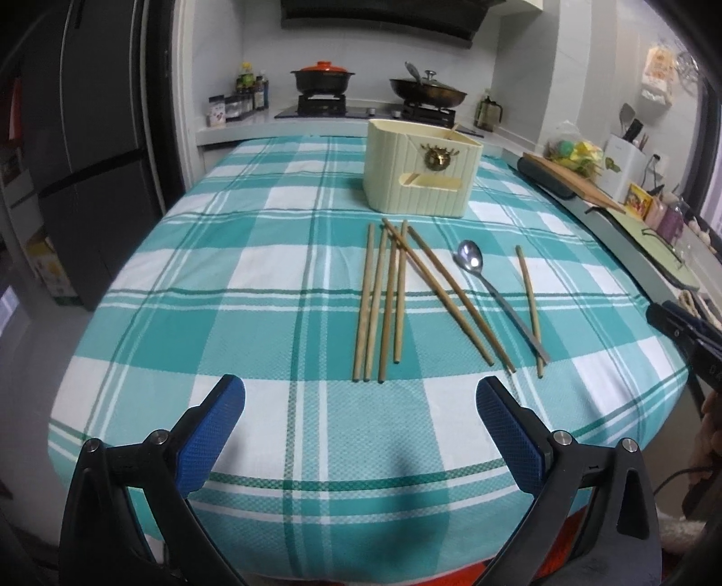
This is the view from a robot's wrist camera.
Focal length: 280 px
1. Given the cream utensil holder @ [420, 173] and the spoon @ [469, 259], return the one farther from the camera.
the cream utensil holder
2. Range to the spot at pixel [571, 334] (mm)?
247 millimetres
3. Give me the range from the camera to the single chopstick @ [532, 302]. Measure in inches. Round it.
11 inches
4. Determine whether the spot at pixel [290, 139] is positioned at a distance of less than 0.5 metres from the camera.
no
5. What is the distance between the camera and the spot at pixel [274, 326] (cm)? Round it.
23 centimetres
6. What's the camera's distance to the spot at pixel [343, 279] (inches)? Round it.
11 inches
